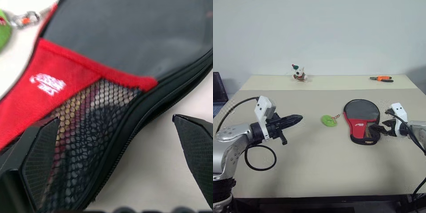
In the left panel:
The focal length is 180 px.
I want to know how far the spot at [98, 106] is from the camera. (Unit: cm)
Approximately 12.0cm
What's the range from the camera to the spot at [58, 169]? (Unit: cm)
Approximately 10.6cm
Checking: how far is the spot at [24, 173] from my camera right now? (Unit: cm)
Approximately 5.8cm
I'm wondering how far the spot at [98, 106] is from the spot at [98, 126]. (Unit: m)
Approximately 0.014m
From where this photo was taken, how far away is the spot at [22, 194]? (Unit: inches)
Approximately 2.4in
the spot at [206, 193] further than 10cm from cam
No
